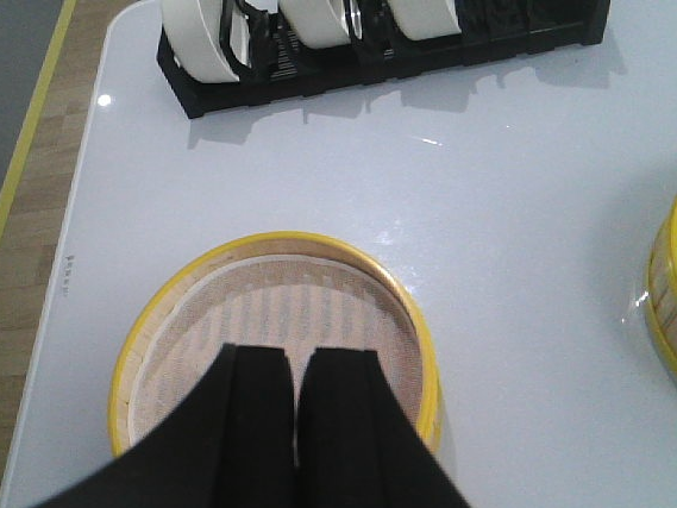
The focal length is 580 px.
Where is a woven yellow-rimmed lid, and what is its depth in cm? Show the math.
Position in the image: (299, 292)
Edges: (125, 343), (430, 339)
Apparent span = √((430 − 125)² + (343 − 339)²) = 305 px
Real span ≈ 21.5 cm
Distance from the camera = focal length × real span / apparent span = 580 × 21.5 / 305 = 40.9 cm
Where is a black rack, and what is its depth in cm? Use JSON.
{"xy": [500, 29], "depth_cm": 53.9}
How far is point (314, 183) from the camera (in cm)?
53.5
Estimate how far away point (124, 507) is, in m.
0.067
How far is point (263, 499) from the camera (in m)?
0.073
